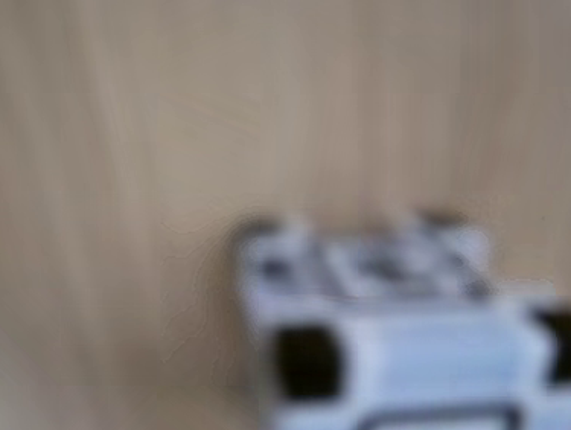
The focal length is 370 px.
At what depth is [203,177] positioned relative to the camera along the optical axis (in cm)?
10.6

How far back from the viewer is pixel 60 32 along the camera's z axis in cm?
9.5

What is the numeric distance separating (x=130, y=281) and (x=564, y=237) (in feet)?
0.419

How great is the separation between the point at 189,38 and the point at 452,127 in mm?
69

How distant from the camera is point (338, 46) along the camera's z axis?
0.321ft

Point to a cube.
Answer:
[413, 400]

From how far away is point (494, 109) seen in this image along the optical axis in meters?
0.103

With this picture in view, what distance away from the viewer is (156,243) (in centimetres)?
11.1

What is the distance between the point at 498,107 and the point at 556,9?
0.022 metres

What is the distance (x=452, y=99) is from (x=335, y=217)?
40 millimetres

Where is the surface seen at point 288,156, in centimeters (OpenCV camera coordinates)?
(0.0, -1.5, 10.5)

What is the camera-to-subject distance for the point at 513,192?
0.109 meters

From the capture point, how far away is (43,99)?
3.91 inches

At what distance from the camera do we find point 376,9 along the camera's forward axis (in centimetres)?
9.6

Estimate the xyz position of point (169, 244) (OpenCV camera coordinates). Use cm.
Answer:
(-3.6, 0.9, 11.2)
